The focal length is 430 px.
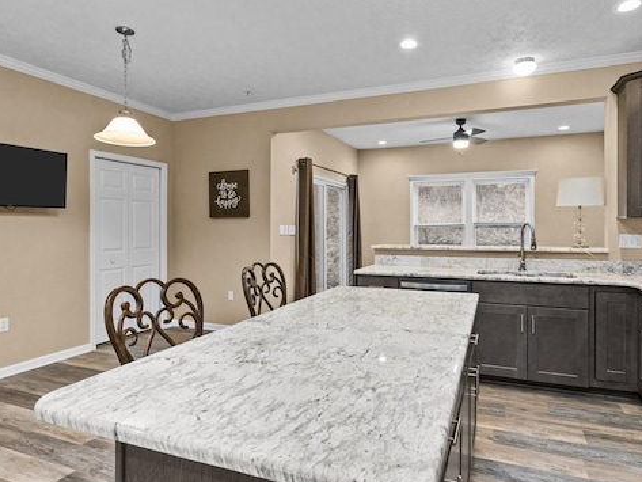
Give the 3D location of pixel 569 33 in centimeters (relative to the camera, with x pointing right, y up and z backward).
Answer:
(179, 149, -298)

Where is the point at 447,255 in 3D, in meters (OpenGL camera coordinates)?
(1.20, -0.14, -3.98)

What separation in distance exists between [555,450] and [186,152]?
4775 millimetres

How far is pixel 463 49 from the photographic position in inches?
130

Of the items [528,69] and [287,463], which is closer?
[287,463]

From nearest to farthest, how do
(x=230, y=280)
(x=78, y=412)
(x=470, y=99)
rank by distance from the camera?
(x=78, y=412)
(x=470, y=99)
(x=230, y=280)

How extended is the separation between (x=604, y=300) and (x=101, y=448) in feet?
11.1

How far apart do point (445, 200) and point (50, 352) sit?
5.66 meters

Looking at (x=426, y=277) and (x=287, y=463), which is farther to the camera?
(x=426, y=277)

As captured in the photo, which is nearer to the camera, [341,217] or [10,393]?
[10,393]

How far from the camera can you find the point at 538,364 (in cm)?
315

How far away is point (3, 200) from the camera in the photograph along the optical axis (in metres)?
3.61

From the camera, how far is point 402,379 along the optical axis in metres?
1.05

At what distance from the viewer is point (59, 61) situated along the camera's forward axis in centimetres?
375

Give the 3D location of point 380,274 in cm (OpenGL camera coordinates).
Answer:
(53, -29, -367)

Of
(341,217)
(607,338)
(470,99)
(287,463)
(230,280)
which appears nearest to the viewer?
(287,463)

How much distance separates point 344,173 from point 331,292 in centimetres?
450

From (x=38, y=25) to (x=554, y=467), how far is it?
4272 millimetres

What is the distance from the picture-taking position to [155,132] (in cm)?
513

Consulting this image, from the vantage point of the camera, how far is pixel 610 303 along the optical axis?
293cm

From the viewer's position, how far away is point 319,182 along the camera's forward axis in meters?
5.89

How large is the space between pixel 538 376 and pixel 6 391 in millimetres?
4081

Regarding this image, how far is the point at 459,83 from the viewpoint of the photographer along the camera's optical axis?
387cm
